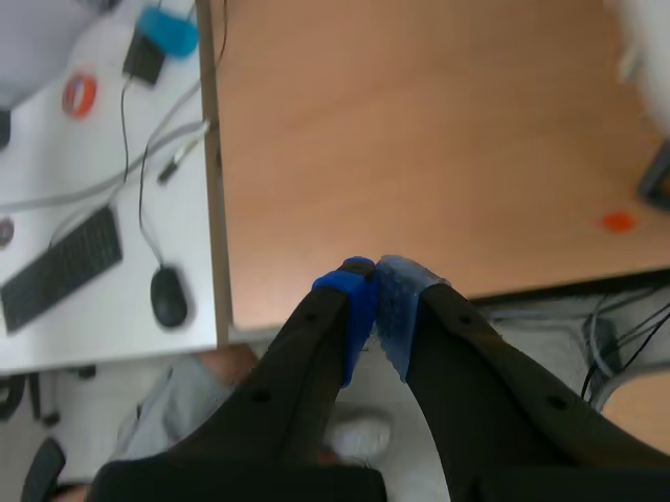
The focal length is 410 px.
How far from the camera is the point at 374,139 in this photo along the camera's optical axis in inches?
19.71

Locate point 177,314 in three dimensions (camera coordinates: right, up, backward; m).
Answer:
(-0.237, -0.082, -0.605)

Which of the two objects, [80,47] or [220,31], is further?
[80,47]

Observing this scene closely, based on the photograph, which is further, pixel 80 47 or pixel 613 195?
pixel 80 47

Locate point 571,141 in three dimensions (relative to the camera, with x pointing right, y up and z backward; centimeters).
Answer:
(22.7, 11.5, -39.9)

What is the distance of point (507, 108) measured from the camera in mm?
428

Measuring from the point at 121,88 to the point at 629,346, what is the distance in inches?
47.52

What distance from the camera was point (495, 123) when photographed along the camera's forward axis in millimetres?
433

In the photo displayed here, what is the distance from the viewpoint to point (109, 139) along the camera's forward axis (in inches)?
29.91

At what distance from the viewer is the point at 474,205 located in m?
0.44

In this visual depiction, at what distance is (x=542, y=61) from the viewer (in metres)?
0.41

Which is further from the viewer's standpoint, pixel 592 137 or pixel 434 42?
pixel 434 42

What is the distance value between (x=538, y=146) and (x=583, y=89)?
2.57 inches

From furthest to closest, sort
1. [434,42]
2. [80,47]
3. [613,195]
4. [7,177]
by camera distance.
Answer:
[7,177]
[80,47]
[434,42]
[613,195]

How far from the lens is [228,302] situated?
0.61 metres

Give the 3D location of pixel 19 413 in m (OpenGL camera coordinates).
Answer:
(-1.642, -0.798, -2.096)

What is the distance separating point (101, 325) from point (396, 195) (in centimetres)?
58.9

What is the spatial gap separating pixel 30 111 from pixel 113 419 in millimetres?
1314

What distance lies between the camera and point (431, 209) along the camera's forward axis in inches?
18.22

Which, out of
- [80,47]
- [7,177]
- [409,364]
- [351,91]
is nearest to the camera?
[409,364]

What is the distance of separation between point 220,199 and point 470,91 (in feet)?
1.24

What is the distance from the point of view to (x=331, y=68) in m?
0.54

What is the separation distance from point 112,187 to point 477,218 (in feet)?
2.10
